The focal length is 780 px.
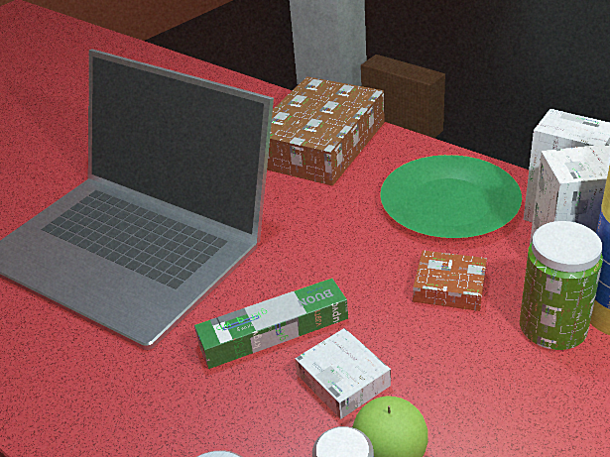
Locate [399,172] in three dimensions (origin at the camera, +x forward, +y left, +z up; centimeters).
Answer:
(118.6, -14.4, 8.5)

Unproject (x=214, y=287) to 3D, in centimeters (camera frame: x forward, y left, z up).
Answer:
(103.6, 12.0, -7.9)

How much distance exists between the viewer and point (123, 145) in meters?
1.184

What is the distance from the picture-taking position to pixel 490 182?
116.0 cm

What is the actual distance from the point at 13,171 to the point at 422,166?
26.59 inches

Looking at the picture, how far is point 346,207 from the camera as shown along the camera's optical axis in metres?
1.156

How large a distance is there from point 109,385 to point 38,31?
110.8 cm

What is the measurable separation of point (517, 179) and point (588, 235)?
0.332m

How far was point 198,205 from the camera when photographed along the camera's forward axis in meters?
1.131

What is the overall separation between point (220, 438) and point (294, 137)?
0.513 m

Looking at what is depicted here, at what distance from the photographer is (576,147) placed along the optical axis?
0.985m

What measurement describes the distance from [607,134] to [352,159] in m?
0.405

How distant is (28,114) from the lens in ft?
4.773

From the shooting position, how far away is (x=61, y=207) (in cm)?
119.2

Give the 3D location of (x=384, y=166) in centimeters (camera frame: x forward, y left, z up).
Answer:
(123.3, -12.6, 10.0)

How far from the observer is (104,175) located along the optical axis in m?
1.226

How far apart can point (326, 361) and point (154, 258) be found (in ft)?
1.055

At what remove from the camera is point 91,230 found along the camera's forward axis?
3.738 feet
